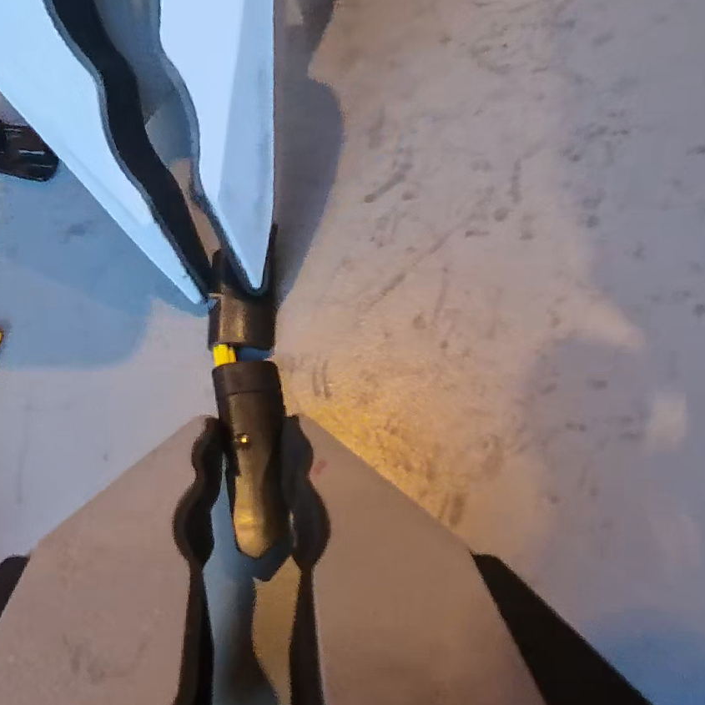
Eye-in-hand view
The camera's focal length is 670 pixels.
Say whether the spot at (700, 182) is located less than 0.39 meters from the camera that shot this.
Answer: Yes
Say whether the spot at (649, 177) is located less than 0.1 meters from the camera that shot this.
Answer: No
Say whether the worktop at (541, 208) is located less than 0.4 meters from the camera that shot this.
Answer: Yes
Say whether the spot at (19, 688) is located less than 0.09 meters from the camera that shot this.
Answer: Yes
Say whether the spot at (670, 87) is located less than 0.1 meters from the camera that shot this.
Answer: No
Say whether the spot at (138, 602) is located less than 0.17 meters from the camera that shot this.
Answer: Yes
